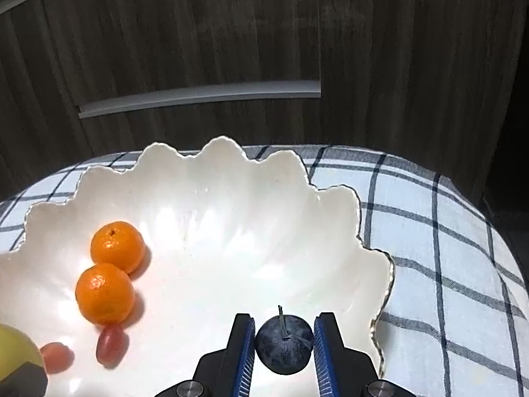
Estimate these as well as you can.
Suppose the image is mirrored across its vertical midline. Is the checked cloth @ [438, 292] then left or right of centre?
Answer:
left
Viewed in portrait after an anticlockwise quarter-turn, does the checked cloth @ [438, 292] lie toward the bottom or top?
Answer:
top
